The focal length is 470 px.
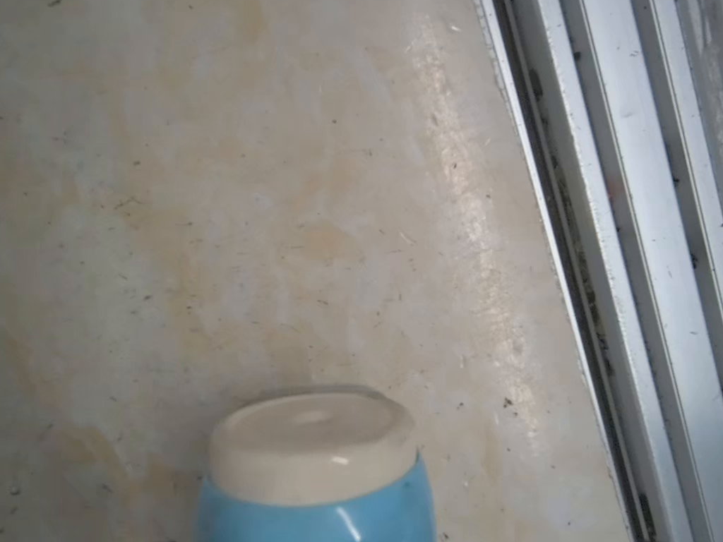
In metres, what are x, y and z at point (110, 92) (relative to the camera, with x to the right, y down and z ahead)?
(-0.081, -0.054, 0.164)

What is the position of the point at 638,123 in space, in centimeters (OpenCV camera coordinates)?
(11.3, -5.6, 18.7)

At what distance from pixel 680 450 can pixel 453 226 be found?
0.439 ft

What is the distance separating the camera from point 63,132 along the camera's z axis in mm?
163

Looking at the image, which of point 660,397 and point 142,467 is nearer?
point 142,467

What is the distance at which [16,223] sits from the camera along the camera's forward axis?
0.161 metres

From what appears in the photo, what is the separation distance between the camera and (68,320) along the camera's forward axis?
163 millimetres

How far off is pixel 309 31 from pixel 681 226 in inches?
6.47

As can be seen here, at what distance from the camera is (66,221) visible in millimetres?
163

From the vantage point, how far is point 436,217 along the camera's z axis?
177 mm

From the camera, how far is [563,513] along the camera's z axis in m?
0.182

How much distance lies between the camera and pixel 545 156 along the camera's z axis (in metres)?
0.183

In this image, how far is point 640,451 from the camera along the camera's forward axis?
0.187 meters

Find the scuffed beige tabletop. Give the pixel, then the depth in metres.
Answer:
(68,136), 0.163 metres

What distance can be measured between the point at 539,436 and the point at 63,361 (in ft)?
0.567

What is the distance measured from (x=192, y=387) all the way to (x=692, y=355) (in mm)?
199

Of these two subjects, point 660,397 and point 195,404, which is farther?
point 660,397
